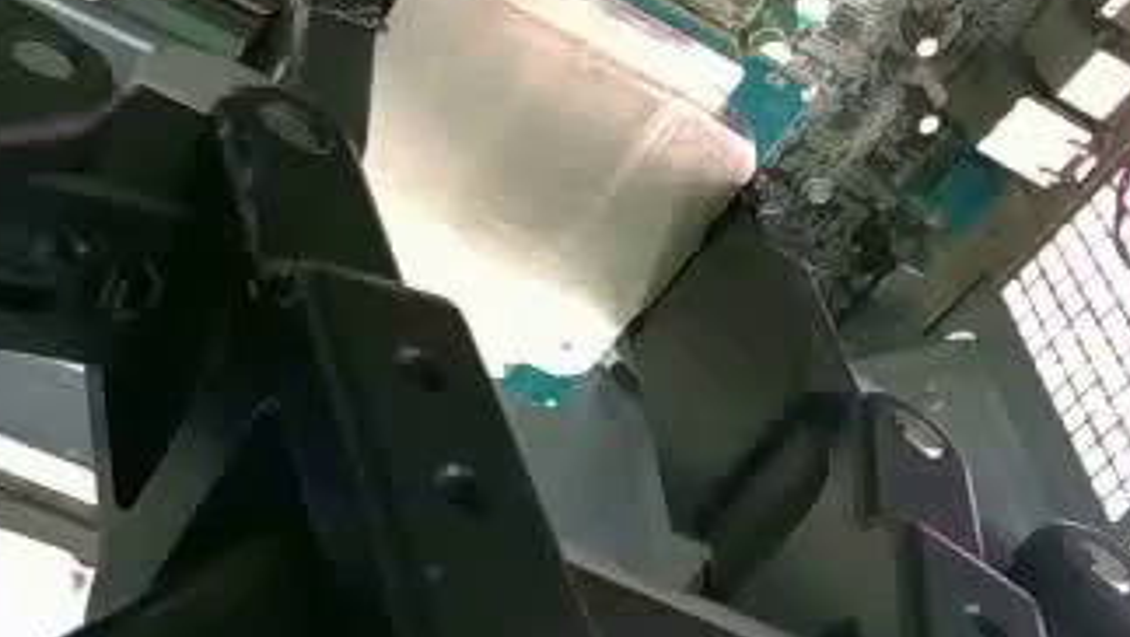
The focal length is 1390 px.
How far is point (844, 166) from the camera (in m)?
0.360
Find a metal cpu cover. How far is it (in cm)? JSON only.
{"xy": [554, 180], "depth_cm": 14.6}
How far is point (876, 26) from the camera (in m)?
0.336
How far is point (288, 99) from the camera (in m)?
0.115
